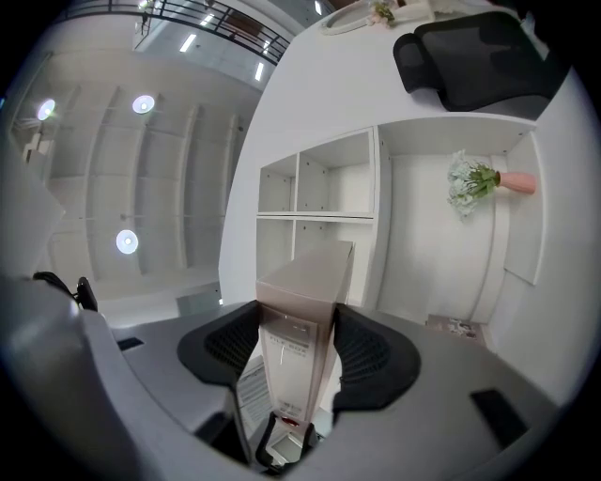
What's nearer the camera in this picture, pixel (409, 245) or pixel (233, 134)?
pixel (409, 245)

Pixel (360, 219) or pixel (236, 295), farther from camera?
pixel (236, 295)

Between pixel (380, 178) and pixel (305, 213), how much farther out is the latter? No need to be exact.
19 cm

Determine the distance from pixel (380, 178) to pixel (409, 245). No need to be exact.
33 cm

Range to pixel (402, 148)? No need to be exact.
44 cm

